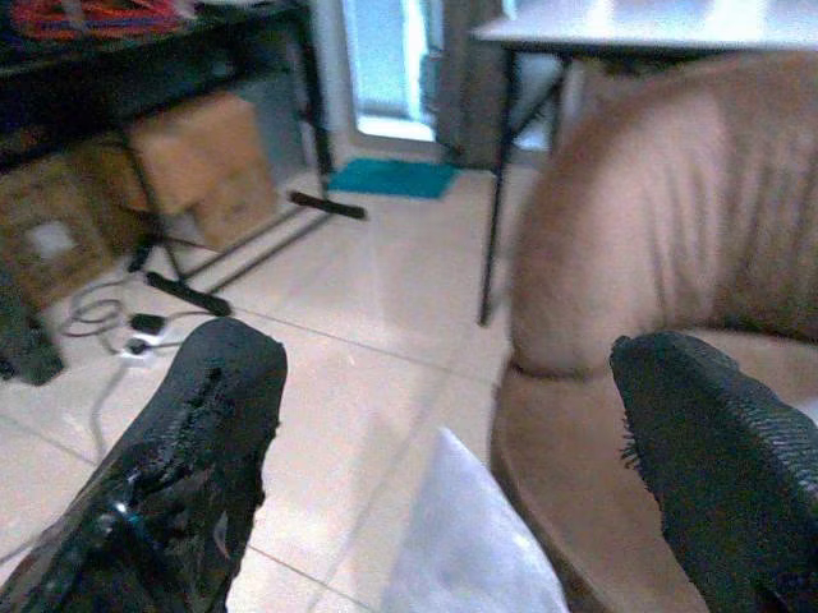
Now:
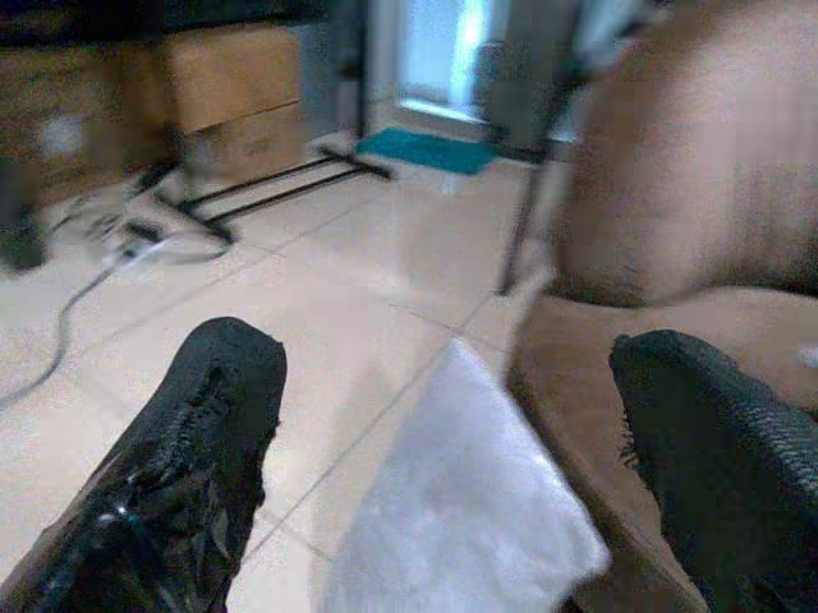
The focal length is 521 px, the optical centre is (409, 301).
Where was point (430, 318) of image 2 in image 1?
[421, 361]
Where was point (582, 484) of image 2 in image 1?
[556, 551]
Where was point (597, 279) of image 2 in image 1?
[549, 361]
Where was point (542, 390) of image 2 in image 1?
[517, 471]
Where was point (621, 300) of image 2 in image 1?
[572, 372]
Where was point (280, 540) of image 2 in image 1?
[326, 600]
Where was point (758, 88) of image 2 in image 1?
[655, 186]
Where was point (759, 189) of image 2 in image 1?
[672, 259]
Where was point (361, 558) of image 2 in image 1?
out of view
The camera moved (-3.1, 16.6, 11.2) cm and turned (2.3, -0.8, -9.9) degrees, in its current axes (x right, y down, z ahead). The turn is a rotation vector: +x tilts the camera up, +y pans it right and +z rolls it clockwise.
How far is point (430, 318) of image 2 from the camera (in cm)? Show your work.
Match in image 1: (421, 361)
Lens distortion: small
Without the rotation = (421, 361) rotated by (-2.3, 0.8, 9.9) degrees = (416, 384)
Shift in y = 384 − 318 = 66 px
Pixels from centre = 384 − 301 = 83 px
Depth = (focal length × move down − pixels from centre × move ahead) ÷ shift = (521 × 16.6 − 83 × 11.2) ÷ 66 = (8648.6 − 929.6) ÷ 66 = 7719 ÷ 66 = 117.0 cm
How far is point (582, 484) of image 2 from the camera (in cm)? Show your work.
Match in image 1: (556, 551)
Lens distortion: small
Without the rotation = (556, 551) rotated by (-2.3, 0.8, 9.9) degrees = (519, 601)
Shift in y = 601 − 484 = 117 px
Pixels from centre = 601 − 301 = 300 px
Depth = (focal length × move down − pixels from centre × move ahead) ÷ shift = (521 × 16.6 − 300 × 11.2) ÷ 117 = (8648.6 − 3360) ÷ 117 = 5288.6 ÷ 117 = 45.2 cm
